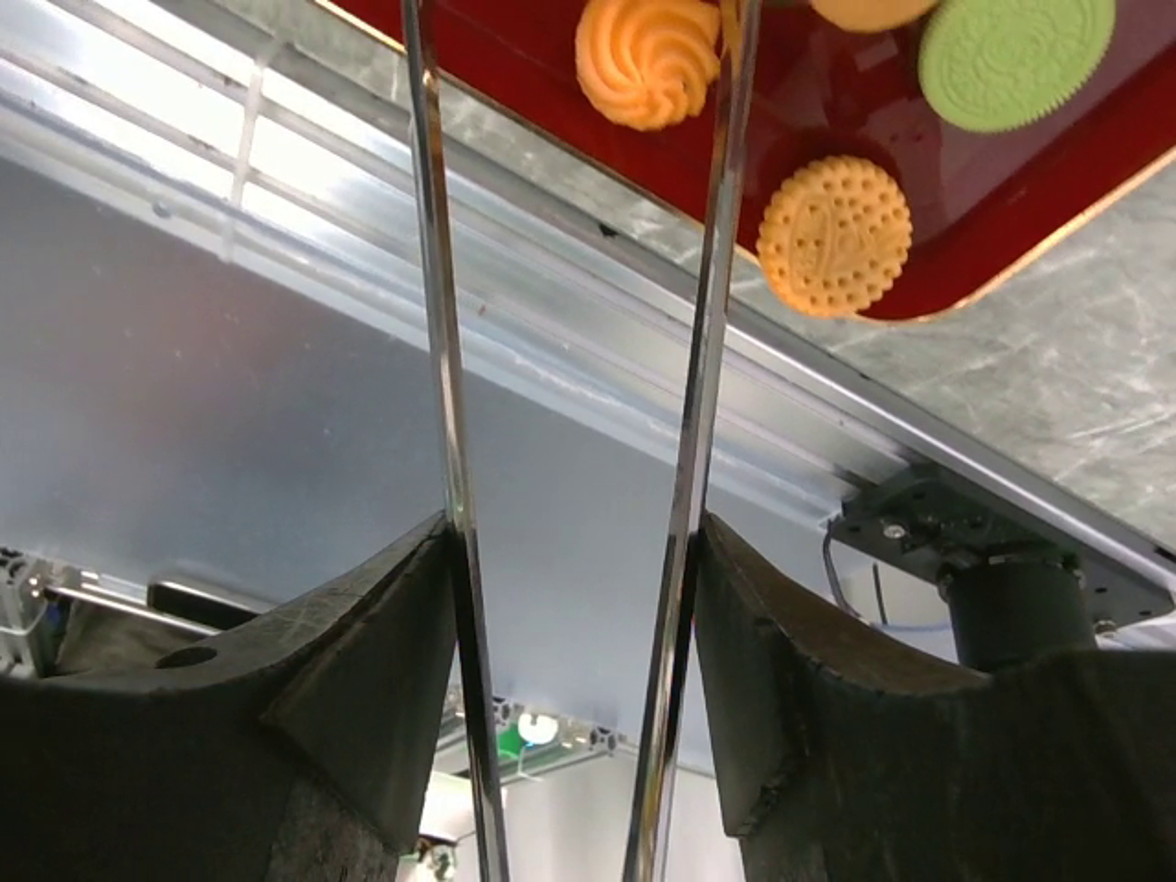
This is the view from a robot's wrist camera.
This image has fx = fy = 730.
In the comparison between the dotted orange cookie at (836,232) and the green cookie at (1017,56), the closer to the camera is the green cookie.
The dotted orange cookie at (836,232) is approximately 4.8 cm in width.
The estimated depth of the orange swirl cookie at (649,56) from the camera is 19.2 cm.
